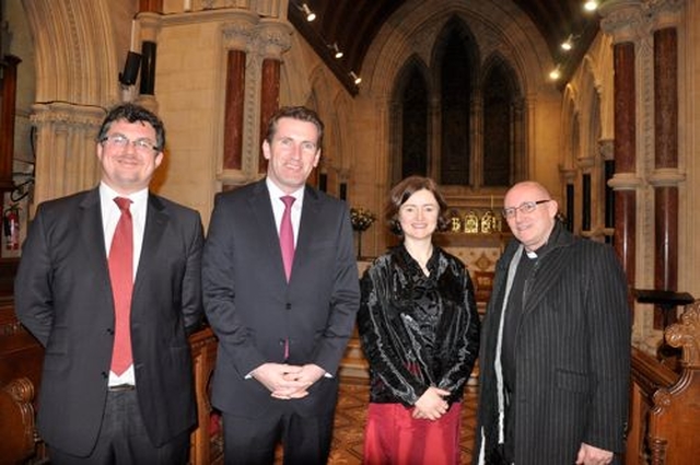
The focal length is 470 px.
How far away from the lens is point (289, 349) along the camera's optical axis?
1786 mm

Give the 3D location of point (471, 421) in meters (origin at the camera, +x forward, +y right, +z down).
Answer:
(4.05, 1.06, 1.64)

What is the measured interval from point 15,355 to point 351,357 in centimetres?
362

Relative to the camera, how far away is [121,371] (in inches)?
65.2

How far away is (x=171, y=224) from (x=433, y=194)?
109 cm

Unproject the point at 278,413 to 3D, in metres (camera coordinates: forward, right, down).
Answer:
(1.76, -0.27, 0.68)

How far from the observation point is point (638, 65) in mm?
5746

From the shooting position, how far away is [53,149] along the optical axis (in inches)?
229

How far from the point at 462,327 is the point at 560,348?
41 centimetres

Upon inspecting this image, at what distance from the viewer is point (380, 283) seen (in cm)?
205

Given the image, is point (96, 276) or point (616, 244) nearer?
point (96, 276)

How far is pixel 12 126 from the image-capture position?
6.52 metres

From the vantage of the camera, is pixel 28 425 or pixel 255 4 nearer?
pixel 28 425

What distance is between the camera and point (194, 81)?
6.35m

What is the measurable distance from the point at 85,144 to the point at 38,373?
4.27m

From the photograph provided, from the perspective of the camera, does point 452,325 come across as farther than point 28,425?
Yes

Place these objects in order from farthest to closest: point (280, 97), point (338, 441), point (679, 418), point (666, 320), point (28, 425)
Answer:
point (280, 97) → point (666, 320) → point (338, 441) → point (679, 418) → point (28, 425)

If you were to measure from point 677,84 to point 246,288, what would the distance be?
18.5ft

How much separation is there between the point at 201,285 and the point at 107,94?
5.22 metres

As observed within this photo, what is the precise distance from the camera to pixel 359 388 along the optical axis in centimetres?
482

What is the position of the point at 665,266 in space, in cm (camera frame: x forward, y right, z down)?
(523, 353, 38)

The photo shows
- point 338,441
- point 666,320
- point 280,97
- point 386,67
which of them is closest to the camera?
point 338,441

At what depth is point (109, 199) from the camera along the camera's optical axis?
1.77 m
